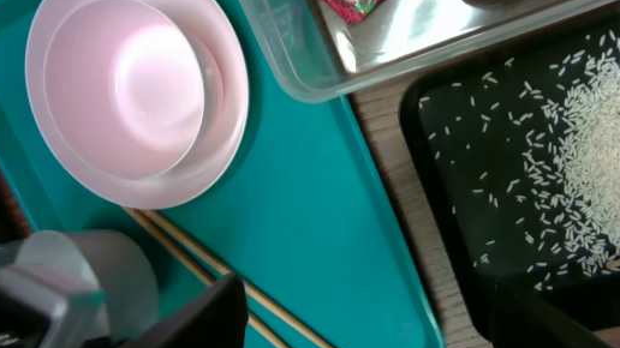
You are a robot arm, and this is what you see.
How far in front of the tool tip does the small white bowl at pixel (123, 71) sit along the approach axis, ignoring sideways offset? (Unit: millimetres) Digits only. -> 228
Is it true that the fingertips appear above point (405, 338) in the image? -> yes
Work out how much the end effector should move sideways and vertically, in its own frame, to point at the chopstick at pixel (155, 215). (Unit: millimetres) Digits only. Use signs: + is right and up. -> -176, -109
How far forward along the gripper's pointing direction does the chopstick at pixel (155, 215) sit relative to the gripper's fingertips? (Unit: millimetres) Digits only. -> 197
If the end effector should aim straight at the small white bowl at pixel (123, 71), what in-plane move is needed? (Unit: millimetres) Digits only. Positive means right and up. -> -192, 4
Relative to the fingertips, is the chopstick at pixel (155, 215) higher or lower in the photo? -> higher
